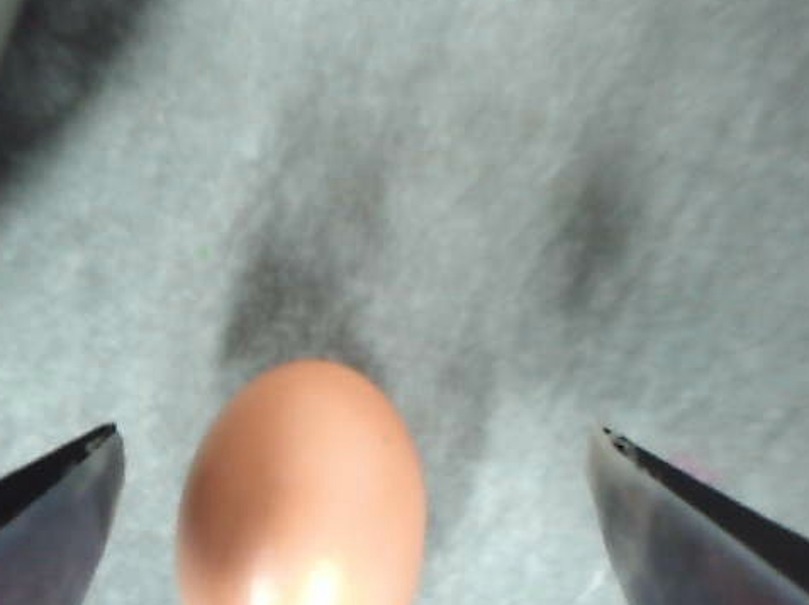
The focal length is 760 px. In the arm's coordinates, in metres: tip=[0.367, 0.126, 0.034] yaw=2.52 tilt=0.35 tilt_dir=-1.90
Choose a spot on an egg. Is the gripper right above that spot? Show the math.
Egg: pixel (302, 529)
Where the gripper would land: (369, 445)
Offset right in the picture ≈ -0.009 m
Offset up in the picture ≈ -0.010 m
Picture right, in the arm's axes = (cos(yaw), sin(yaw)) = (cos(2.52), sin(2.52)) = (-0.813, 0.582)
Picture up, in the arm's axes = (-sin(yaw), cos(yaw)) = (-0.582, -0.813)
Move = offset right * picture right + offset up * picture up = -0.009 * (-0.813, 0.582) + (-0.010) * (-0.582, -0.813) = (0.013, 0.003) m
New position = tip + move = (0.367, 0.126) + (0.013, 0.003) = (0.380, 0.129) m
Distance to move = sqrt(0.013^2 + 0.003^2) = 0.013 m
Lined up (within 0.02 m)? 0.013 < 0.02, so yes
